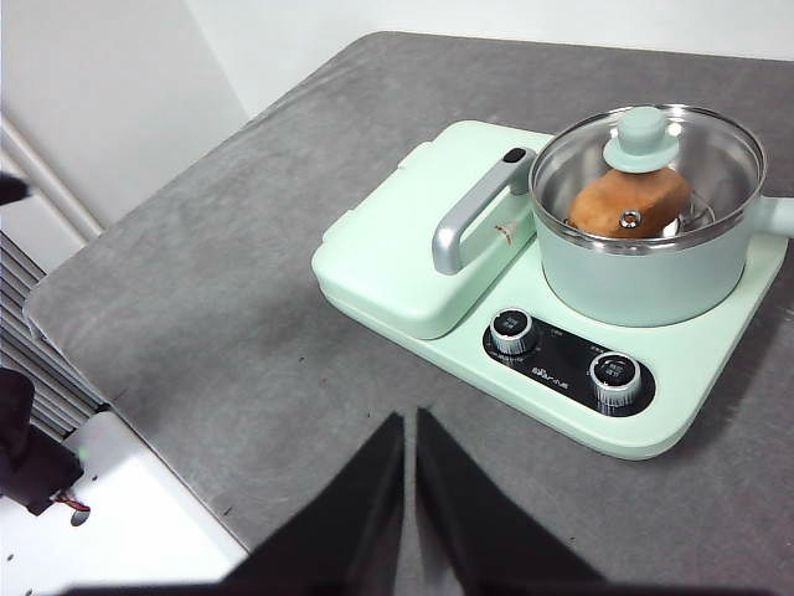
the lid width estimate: 9.9 cm.
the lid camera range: 38.4 cm.
